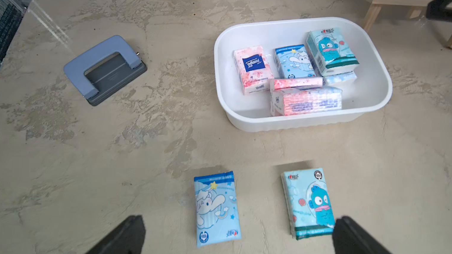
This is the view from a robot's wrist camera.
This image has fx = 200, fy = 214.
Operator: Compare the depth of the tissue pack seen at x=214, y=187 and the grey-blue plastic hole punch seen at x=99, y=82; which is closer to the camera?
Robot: That's the tissue pack.
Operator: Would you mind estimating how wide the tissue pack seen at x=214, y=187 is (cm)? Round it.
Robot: That'd be about 5 cm.
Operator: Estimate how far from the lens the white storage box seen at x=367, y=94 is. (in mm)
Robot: Approximately 311 mm.
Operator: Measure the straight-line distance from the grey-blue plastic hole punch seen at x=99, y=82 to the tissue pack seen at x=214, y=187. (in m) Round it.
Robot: 0.25 m
